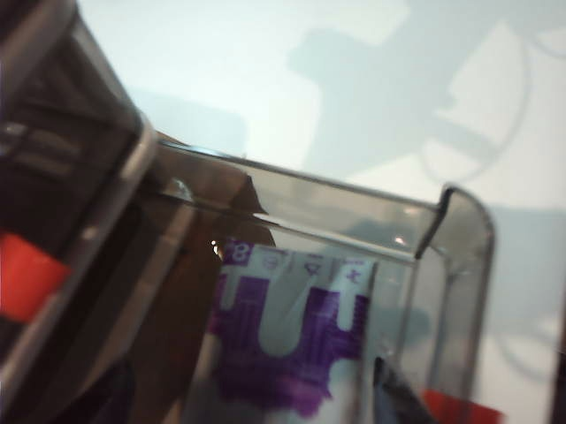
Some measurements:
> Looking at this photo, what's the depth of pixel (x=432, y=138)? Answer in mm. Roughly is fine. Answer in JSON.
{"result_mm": 298}
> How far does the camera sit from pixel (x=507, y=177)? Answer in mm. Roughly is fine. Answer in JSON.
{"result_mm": 279}
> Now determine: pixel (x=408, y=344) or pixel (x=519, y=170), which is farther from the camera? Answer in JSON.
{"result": "pixel (x=519, y=170)"}
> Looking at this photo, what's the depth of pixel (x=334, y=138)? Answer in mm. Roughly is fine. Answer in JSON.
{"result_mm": 306}
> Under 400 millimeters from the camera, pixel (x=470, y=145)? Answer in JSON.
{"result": true}
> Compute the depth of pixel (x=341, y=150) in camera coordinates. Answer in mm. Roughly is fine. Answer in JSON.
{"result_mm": 300}
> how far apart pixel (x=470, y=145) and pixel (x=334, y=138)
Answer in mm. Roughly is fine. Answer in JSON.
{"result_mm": 98}
